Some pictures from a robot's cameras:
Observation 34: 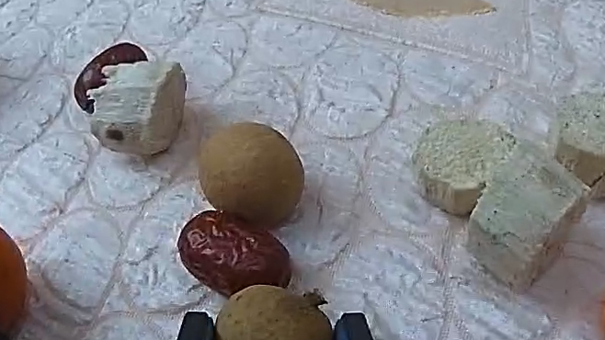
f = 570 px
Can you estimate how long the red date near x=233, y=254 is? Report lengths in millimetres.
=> around 29 millimetres
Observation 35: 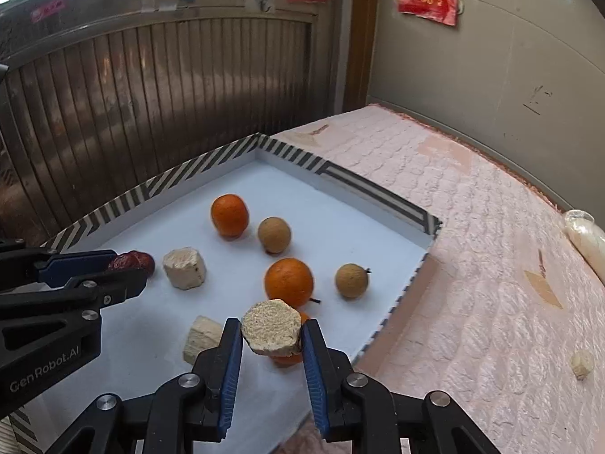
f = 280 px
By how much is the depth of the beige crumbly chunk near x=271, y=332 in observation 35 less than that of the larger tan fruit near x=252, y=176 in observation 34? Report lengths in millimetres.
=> 24 millimetres
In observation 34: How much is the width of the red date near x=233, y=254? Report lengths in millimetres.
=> around 17 millimetres
